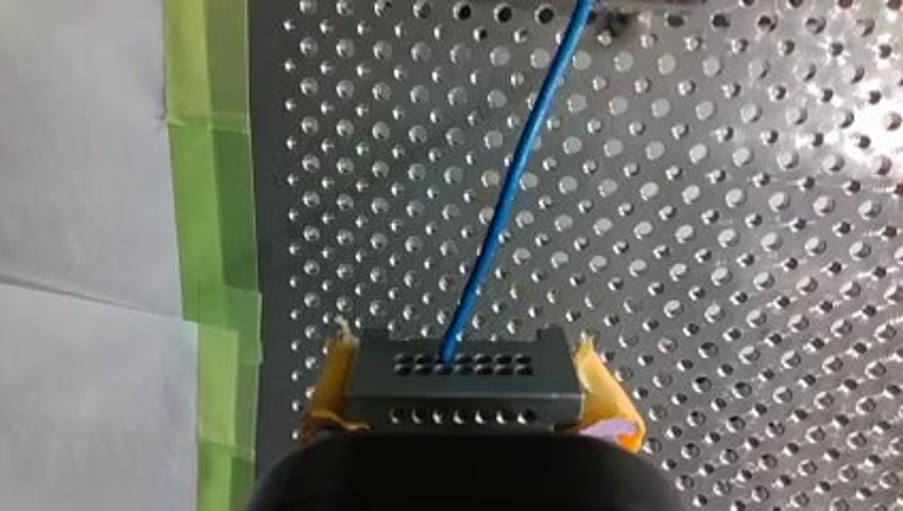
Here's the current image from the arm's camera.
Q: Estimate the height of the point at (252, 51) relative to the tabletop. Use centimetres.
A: 0.0
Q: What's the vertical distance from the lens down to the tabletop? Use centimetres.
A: 33.2
